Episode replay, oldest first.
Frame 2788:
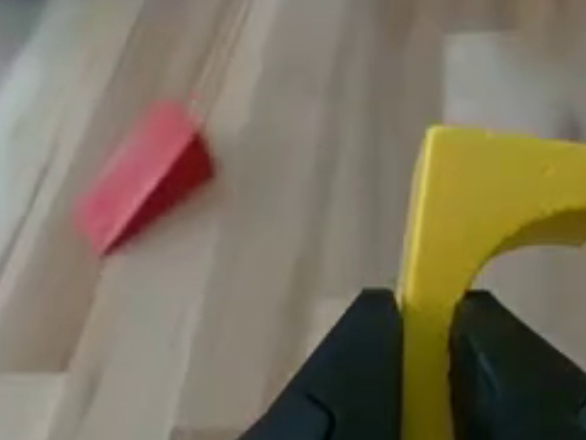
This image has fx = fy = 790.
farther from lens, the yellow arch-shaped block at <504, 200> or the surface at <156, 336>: the surface at <156, 336>
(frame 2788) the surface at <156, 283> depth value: 0.309 m
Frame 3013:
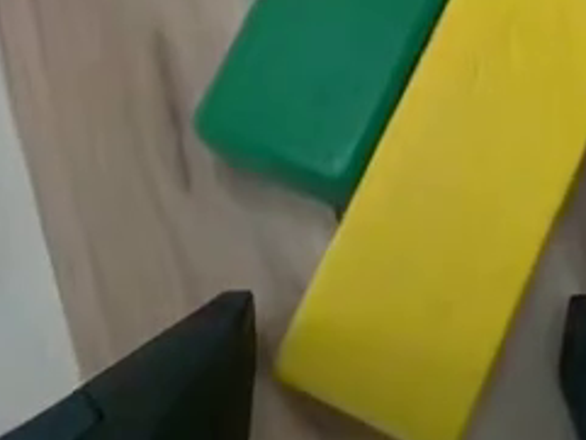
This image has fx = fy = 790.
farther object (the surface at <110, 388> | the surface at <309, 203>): the surface at <309, 203>
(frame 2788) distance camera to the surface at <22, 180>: 0.362 m
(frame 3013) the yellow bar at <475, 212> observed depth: 0.093 m
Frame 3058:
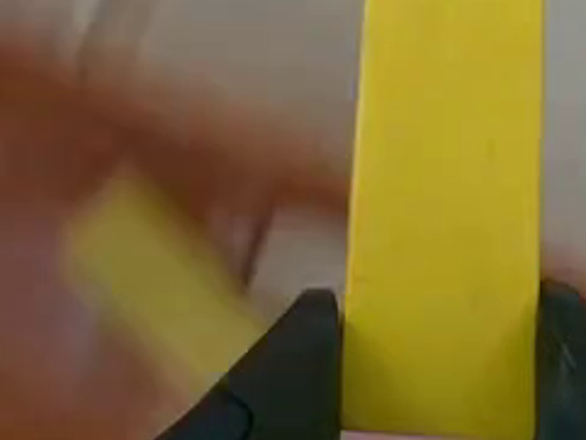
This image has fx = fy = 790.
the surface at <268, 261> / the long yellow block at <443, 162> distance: 0.131 m
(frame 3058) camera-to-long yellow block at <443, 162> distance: 0.095 m
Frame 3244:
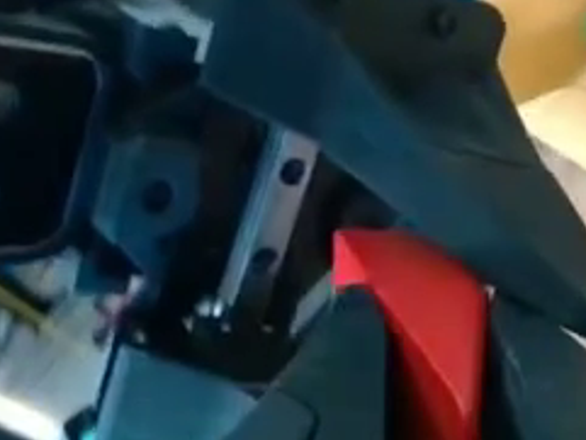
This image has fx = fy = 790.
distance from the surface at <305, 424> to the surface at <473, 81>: 0.099 m
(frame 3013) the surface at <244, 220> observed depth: 0.112 m
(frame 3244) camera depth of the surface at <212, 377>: 0.156 m
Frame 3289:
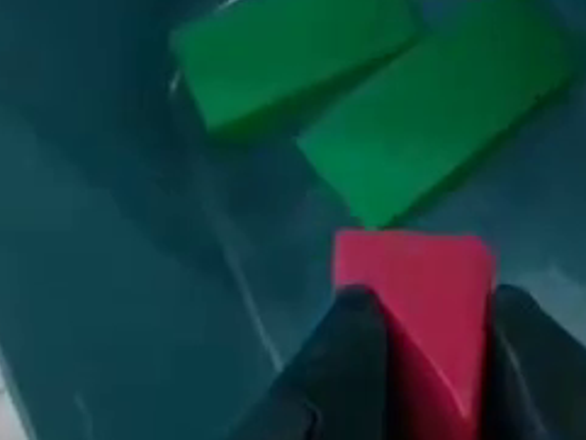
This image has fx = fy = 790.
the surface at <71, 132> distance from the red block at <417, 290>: 0.134 m
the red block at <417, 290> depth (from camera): 0.096 m
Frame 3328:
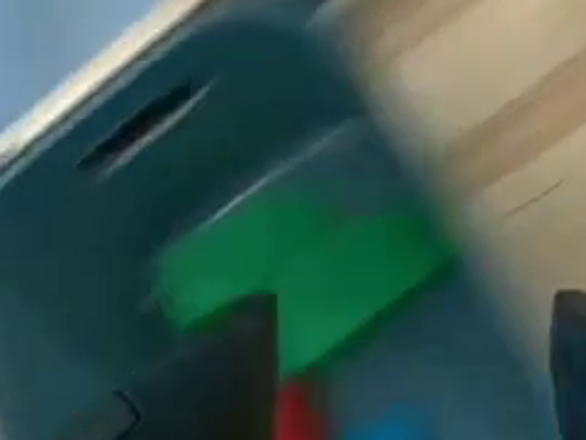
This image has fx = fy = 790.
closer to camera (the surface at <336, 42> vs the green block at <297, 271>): the surface at <336, 42>
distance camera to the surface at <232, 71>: 0.240 m
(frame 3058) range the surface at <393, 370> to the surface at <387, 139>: 0.028 m
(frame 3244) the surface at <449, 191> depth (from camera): 0.111 m
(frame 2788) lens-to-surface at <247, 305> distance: 0.293 m
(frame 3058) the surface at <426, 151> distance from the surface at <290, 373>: 0.034 m
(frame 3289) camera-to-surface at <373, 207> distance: 0.201 m
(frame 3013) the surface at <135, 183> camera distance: 0.116 m
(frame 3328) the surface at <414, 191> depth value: 0.268 m
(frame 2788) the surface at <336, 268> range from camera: 0.294 m
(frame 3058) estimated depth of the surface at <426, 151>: 0.096 m
